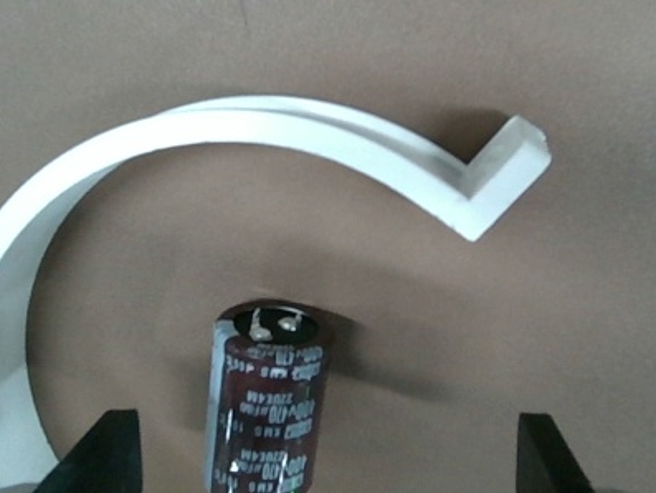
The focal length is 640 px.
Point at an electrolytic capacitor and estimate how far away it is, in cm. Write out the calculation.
Location: (270, 348)
Edge pixels: (208, 402), (318, 411)
Apparent size = √((318 - 208)² + (411 - 402)²) = 110 px
Real size ≈ 2.7 cm
Depth = focal length × real size / apparent size = 640 × 2.7 / 110 = 15.7 cm
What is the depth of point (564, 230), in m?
0.165
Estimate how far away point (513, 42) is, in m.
0.153
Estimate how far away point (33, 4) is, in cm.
15.9
